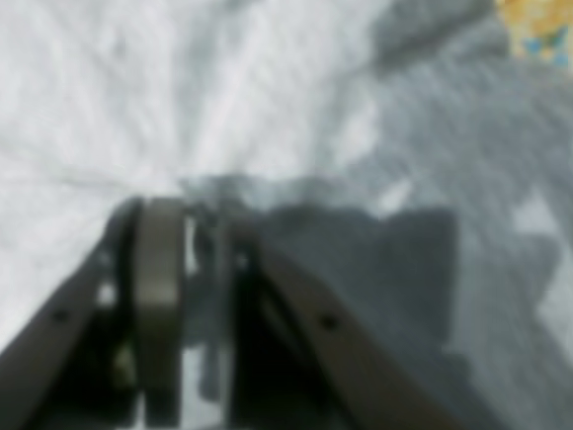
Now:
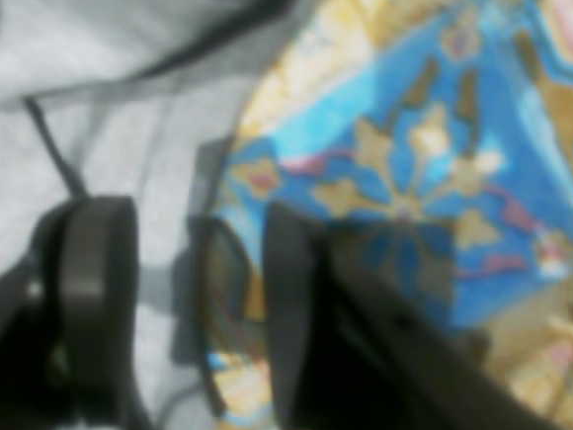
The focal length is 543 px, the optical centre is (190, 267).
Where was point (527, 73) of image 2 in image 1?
out of view
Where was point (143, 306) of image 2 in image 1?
hidden
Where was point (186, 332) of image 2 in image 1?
hidden
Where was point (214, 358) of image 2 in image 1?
out of view
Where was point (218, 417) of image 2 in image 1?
out of view
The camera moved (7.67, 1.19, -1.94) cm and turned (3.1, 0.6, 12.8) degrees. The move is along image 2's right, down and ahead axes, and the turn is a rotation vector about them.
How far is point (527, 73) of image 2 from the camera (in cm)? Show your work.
Match in image 1: out of view, so can't triangulate
Depth by eye ≈ 16.3 cm
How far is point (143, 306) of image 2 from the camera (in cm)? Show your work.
Match in image 1: hidden, so can't triangulate
Depth by eye ≈ 18.5 cm
